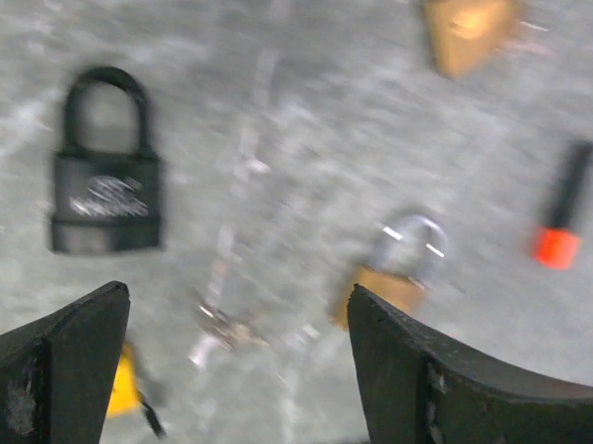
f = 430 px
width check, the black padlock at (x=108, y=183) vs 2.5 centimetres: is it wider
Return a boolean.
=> True
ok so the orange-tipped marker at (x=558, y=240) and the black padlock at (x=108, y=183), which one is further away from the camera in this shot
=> The orange-tipped marker
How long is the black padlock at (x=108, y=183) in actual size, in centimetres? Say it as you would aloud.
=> Nine centimetres
